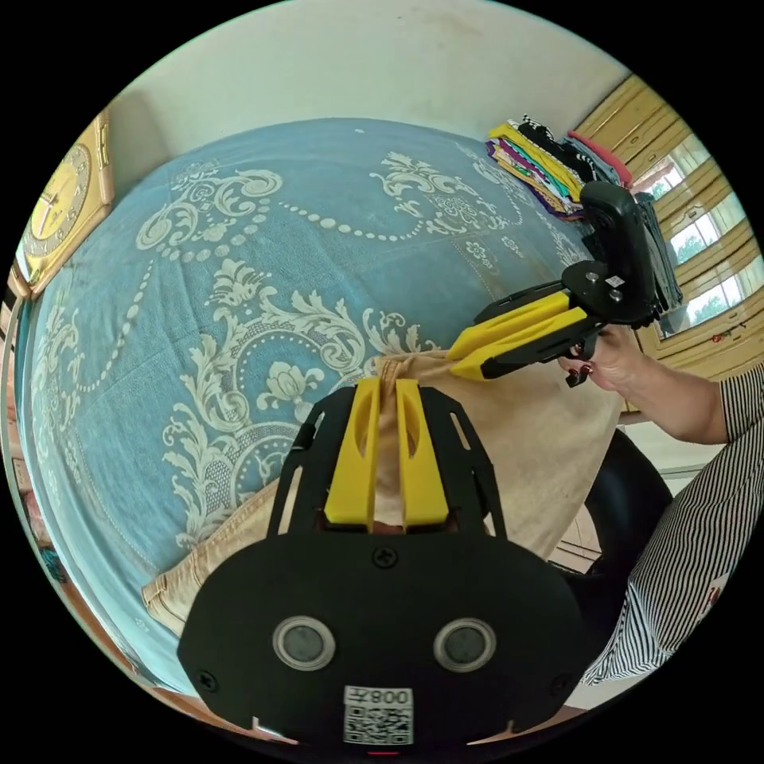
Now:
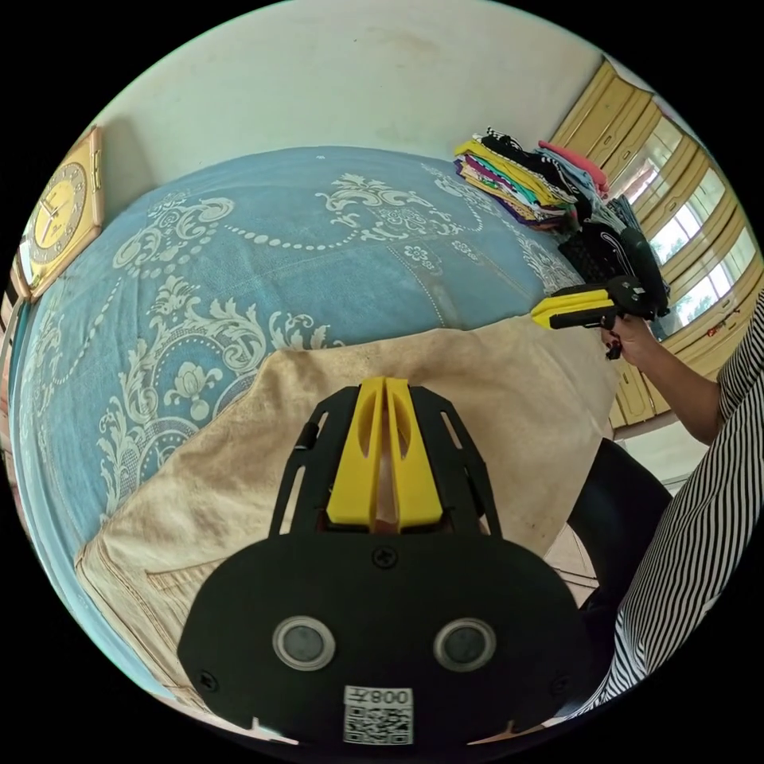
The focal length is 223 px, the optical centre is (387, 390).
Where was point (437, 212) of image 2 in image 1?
[483, 203]
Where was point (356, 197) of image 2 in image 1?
[410, 181]
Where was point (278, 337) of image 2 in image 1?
[375, 335]
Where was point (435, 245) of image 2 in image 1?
[490, 241]
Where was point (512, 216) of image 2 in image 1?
[543, 207]
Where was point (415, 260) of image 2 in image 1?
[476, 258]
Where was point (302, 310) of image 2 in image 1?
[393, 308]
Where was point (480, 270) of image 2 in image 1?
[526, 270]
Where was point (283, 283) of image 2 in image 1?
[367, 277]
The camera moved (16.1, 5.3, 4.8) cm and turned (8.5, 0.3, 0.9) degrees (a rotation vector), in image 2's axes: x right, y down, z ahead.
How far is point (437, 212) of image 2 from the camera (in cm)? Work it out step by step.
Match in image 1: (483, 203)
Lens distortion: too large to triangulate
Depth ≈ 65.9 cm
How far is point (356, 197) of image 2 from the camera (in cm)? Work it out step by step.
Match in image 1: (410, 181)
Lens distortion: too large to triangulate
Depth ≈ 56.1 cm
